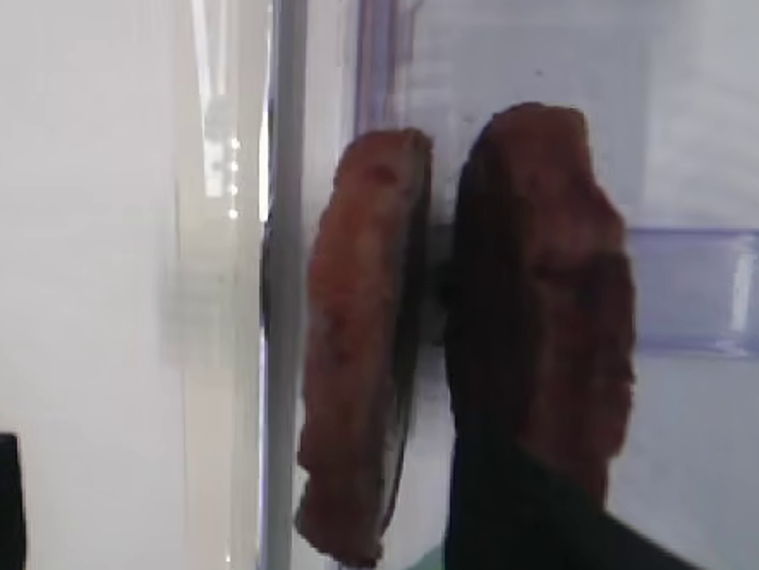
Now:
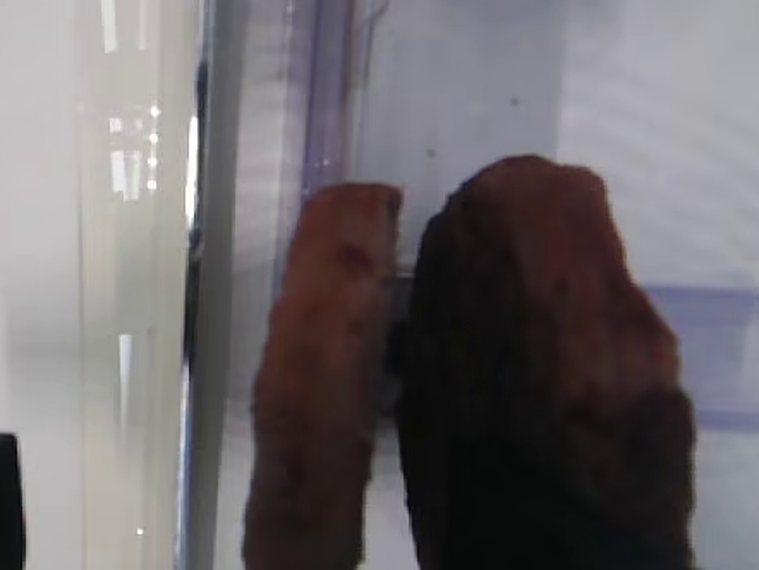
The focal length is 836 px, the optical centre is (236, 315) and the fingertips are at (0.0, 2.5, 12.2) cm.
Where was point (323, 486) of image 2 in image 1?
[358, 330]
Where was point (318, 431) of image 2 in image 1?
[353, 292]
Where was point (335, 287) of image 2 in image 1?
[367, 195]
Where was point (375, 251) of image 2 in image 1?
[399, 171]
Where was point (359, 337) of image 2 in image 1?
[384, 228]
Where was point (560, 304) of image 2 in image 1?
[532, 195]
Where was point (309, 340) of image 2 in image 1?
[346, 231]
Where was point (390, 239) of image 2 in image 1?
[418, 171]
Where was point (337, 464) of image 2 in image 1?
[367, 314]
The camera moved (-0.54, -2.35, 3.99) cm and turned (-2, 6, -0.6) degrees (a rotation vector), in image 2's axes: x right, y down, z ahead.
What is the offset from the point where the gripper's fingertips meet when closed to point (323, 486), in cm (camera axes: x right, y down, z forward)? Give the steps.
Match in image 1: (358, 330)
Lens distortion: small
With the camera's turn undone = (358, 330) rotated by (2, -6, 0.6) degrees = (270, 302)
Shift in y = 302 - 486 = -184 px
Pixels from centre = 302 - 315 = -13 px
Depth = (focal length * move down - pixels from centre * move ahead) / shift = (836 * (-2.35) - (-13) * 3.99) / (-184) = (-1964.6 - (-51.87)) / (-184) = -1912.73 / (-184) = 10.4 cm
Right of the camera = (x - centre x) * depth / focal length = (323 - 236) * 10.4 / 836 = 1.1 cm
Down from the camera = (y - centre y) * depth / focal length = (486 - 315) * 10.4 / 836 = 2.1 cm
From the fingertips = (right, down, depth) - fingertips = (1.1, 2.1, 10.4) - (0.0, 2.5, 12.2) = (1.1, -0.4, -1.8) cm
Between the fingers? maybe
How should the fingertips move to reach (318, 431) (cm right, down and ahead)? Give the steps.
Match in image 1: (353, 292)
Lens distortion: small
With the camera's turn undone = (353, 292) rotated by (2, -6, 0.6) degrees = (265, 264)
Shift in y = 264 - 431 = -167 px
Pixels from centre = 264 - 315 = -51 px
Depth = (focal length * move down - pixels from centre * move ahead) / shift = (836 * (-2.35) - (-51) * 3.99) / (-167) = (-1964.6 - (-203.49)) / (-167) = -1761.11 / (-167) = 10.5 cm
Right of the camera = (x - centre x) * depth / focal length = (318 - 236) * 10.5 / 836 = 1.0 cm
Down from the camera = (y - centre y) * depth / focal length = (431 - 315) * 10.5 / 836 = 1.5 cm
From the fingertips = (right, down, depth) - fingertips = (1.0, 1.5, 10.5) - (0.0, 2.5, 12.2) = (1.0, -1.0, -1.7) cm
Between the fingers? maybe
